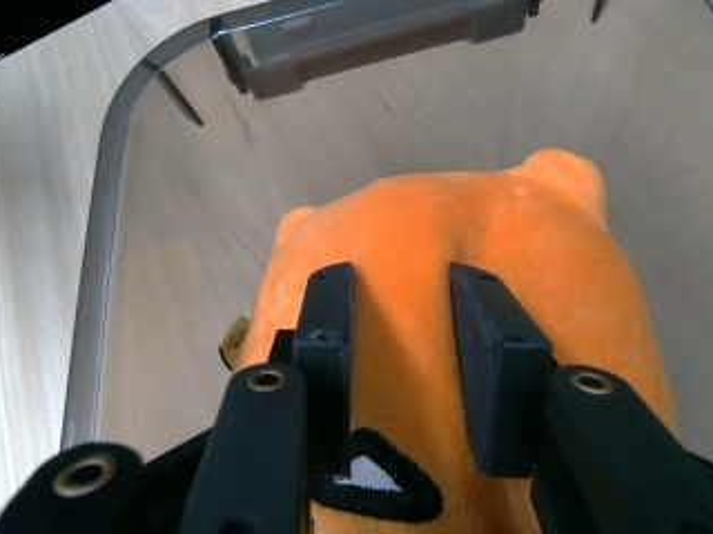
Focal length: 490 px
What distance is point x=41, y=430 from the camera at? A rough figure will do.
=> 246 millimeters
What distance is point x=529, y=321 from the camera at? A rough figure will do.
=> 80 millimeters
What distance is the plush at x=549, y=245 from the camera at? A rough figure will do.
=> 119 millimeters
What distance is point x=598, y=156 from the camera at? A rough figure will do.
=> 244 millimeters
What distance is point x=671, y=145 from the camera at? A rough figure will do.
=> 238 millimeters
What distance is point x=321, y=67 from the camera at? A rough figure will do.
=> 157 millimeters
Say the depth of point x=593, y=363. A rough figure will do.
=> 95 millimeters
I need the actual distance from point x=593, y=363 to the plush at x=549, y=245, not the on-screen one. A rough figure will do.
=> 34 millimeters
